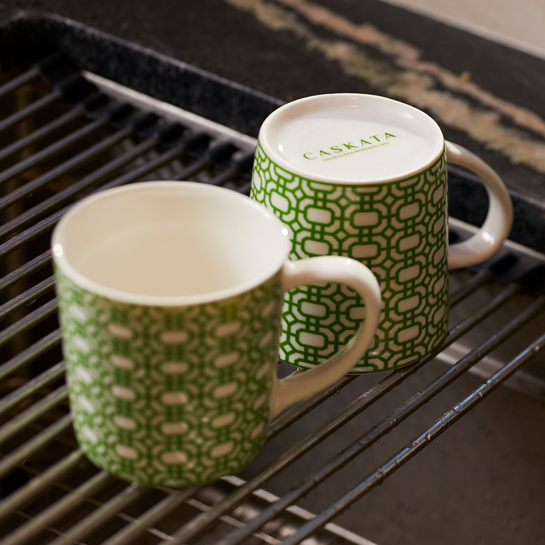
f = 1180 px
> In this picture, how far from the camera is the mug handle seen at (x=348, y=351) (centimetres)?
48.1 cm
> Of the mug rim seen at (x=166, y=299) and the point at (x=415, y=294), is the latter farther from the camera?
Yes
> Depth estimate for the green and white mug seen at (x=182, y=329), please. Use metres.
0.414 m
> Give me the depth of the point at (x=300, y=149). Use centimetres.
50.7 cm
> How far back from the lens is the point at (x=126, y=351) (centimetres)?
42.0 cm
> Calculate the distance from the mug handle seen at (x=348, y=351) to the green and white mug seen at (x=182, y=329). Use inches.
3.6 in
